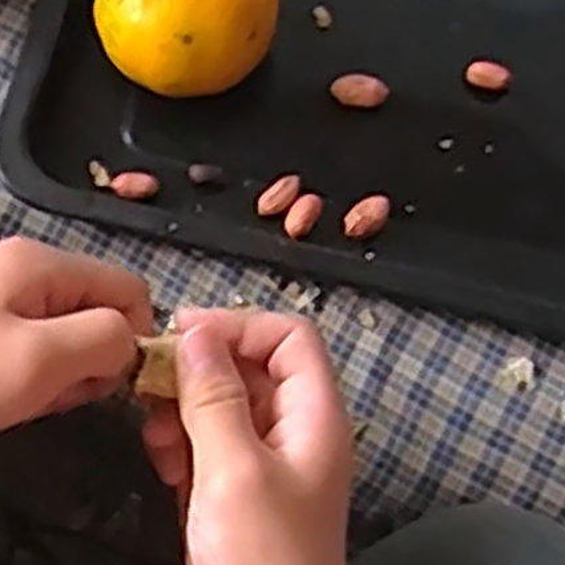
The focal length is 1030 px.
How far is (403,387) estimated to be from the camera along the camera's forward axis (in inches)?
15.11

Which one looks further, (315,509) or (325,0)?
(325,0)

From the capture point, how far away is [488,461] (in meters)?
0.378

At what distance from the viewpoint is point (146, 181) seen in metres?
0.390

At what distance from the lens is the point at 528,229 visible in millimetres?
414

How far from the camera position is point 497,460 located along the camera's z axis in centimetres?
37.8

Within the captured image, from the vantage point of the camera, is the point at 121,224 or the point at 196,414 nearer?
the point at 196,414

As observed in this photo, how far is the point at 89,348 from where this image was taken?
26.7 centimetres

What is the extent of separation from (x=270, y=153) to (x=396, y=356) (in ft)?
0.305

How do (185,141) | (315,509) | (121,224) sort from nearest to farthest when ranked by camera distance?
(315,509), (121,224), (185,141)

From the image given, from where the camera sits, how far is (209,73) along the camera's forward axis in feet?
1.276

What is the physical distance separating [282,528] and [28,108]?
0.655 ft

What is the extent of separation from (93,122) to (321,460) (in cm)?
18.4

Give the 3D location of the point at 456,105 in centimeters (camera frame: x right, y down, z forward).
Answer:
(6.7, -6.8, 42.3)

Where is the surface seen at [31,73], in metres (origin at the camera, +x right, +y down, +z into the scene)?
(-0.094, -0.077, 0.391)

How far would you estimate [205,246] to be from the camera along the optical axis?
0.376 m

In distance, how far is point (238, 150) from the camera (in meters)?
0.410

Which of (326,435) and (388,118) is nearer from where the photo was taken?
(326,435)

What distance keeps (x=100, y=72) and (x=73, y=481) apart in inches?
15.41

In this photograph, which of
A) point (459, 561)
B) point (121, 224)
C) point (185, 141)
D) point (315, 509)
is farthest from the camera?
point (185, 141)

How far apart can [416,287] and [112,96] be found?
0.451 feet

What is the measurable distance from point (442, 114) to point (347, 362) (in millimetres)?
107

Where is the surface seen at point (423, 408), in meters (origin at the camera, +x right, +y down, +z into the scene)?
(0.052, 0.047, 0.382)
